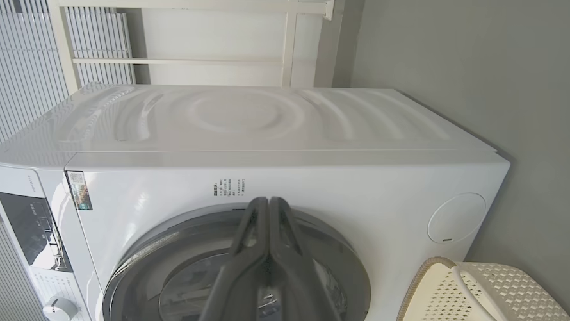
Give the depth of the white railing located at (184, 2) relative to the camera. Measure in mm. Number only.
1194
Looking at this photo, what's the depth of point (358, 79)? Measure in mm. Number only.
1202
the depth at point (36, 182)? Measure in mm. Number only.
420
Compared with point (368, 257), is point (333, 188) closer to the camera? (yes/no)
Yes
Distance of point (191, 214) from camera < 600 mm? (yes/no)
Yes
